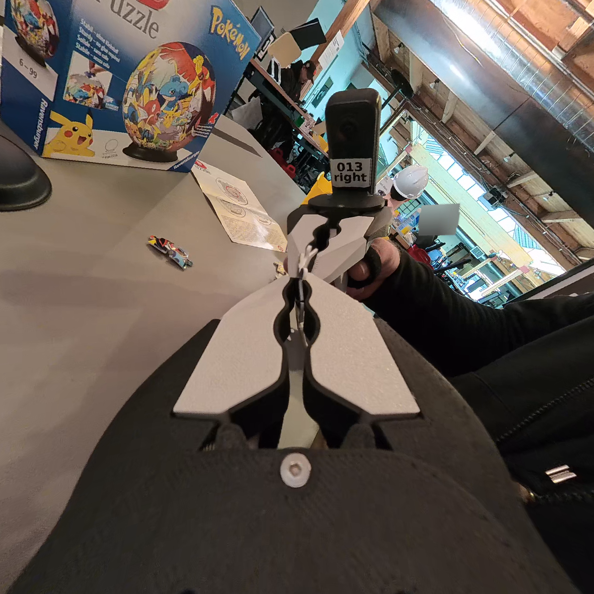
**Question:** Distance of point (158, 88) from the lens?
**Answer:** approximately 0.247 m

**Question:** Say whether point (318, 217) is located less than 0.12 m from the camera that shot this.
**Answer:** nope

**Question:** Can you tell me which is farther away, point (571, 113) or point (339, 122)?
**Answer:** point (571, 113)

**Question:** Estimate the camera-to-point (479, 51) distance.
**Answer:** approximately 3.047 m

